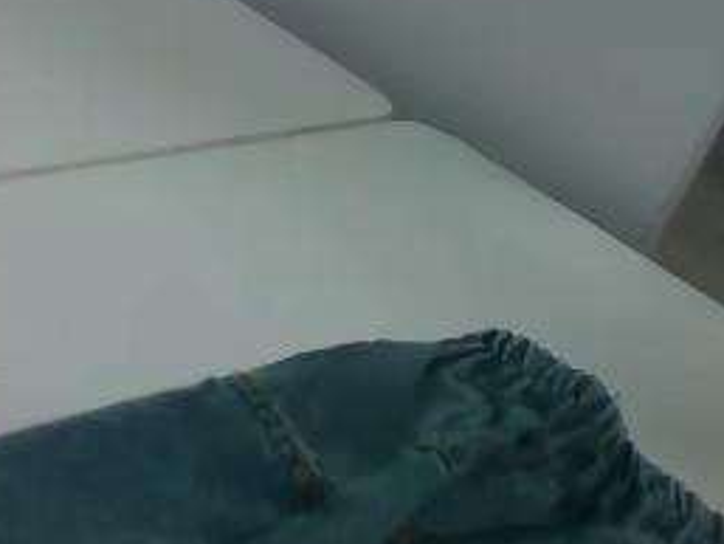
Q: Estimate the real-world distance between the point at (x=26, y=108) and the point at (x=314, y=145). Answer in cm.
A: 16.2
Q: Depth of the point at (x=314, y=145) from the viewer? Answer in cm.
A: 80.6
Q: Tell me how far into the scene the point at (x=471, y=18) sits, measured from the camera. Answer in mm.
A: 935
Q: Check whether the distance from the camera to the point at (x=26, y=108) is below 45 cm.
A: no
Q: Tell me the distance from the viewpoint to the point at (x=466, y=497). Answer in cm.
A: 51.2
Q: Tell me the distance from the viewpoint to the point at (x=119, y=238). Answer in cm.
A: 62.4
